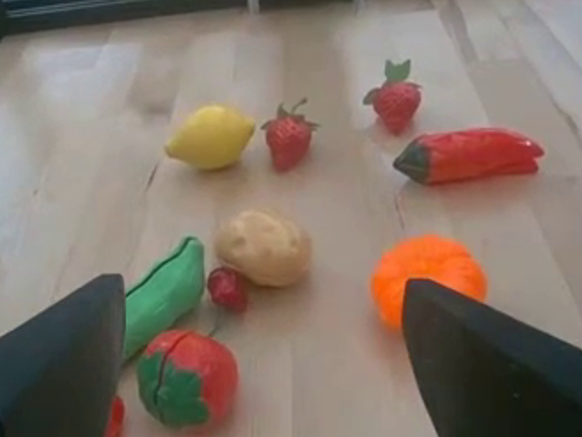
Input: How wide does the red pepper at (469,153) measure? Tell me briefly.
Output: 1.2 inches
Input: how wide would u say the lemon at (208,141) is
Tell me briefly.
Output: Close to 1.8 inches.
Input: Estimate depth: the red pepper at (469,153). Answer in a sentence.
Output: It's roughly 13.7 inches from the lens.
